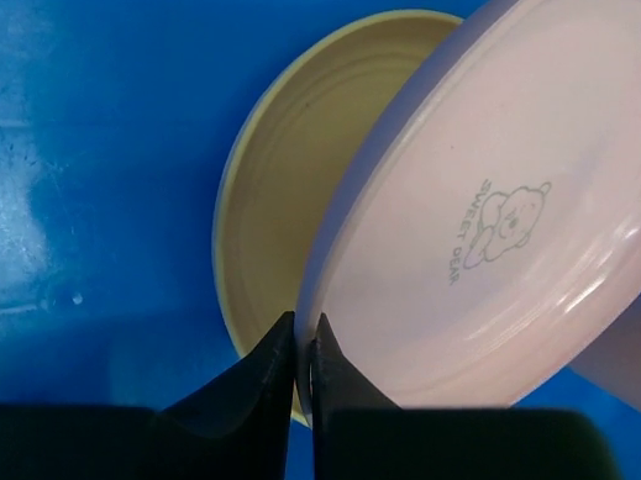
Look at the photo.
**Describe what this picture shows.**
A dark gripper holds a pale pink-lilac plate with a bear drawing on it, tilted above a yellow plate on a shiny blue surface.

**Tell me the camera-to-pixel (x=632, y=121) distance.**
17.4 cm

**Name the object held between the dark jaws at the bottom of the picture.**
a pale pink-lilac plate

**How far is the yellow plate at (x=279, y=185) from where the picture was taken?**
20.9 cm

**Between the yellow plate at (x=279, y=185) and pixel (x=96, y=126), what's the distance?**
7.6 cm

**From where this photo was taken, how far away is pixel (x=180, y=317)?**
22.0 cm

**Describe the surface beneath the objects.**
a shiny blue surface

